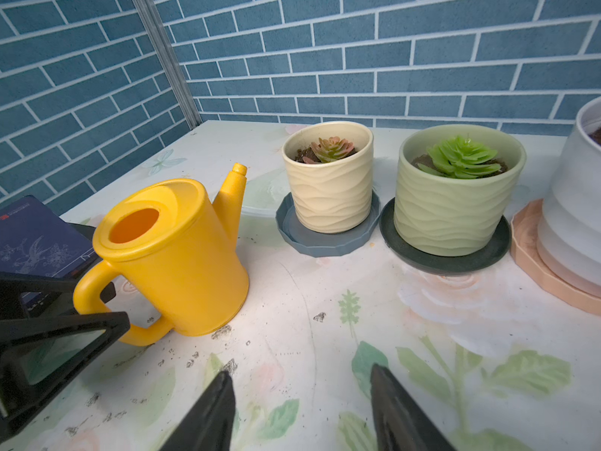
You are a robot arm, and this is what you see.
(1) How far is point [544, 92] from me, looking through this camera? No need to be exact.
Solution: 41 centimeters.
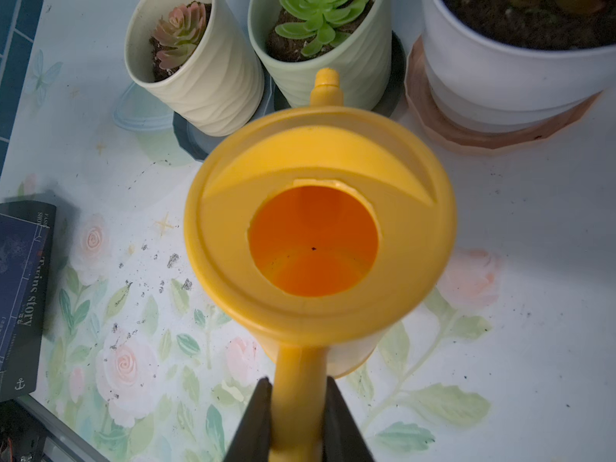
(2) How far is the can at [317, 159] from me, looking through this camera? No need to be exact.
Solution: 10 centimeters.
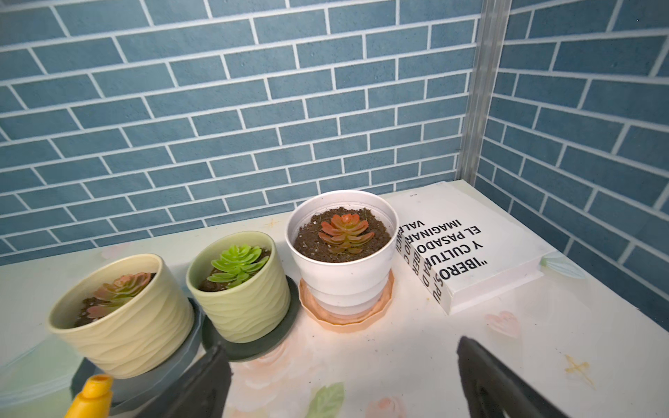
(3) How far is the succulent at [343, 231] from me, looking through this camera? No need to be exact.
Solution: 29 centimeters.
